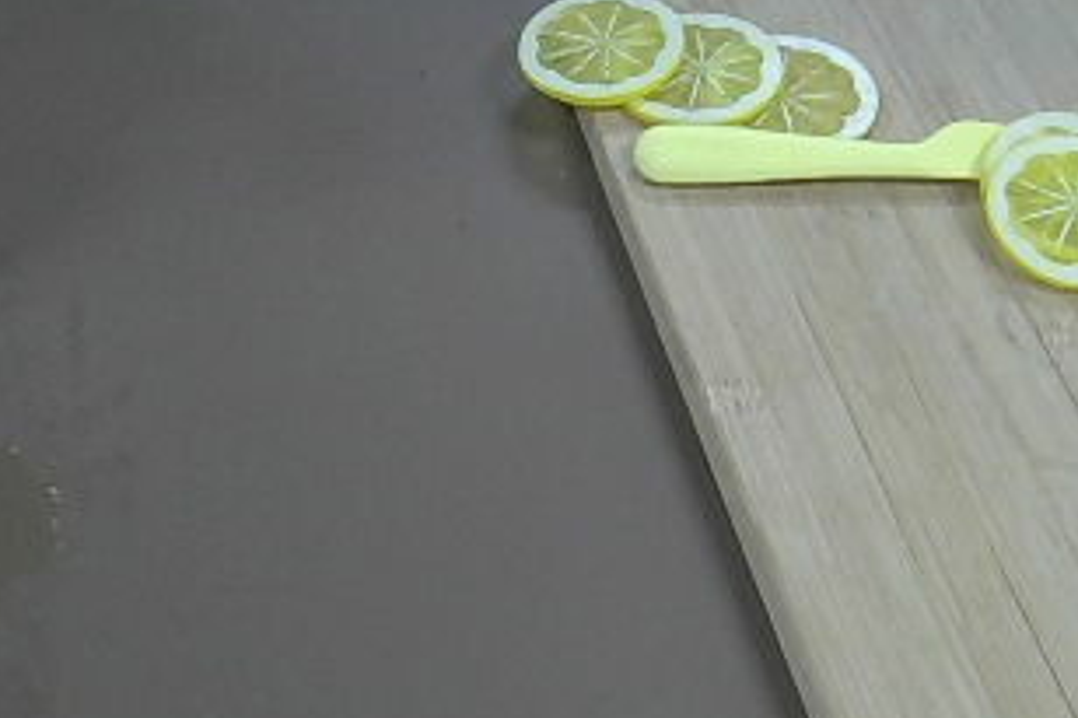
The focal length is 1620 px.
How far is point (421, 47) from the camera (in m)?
0.60
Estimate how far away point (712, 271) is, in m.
0.52
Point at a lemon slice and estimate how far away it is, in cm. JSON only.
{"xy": [596, 43], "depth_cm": 56.9}
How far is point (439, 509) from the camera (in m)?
0.49
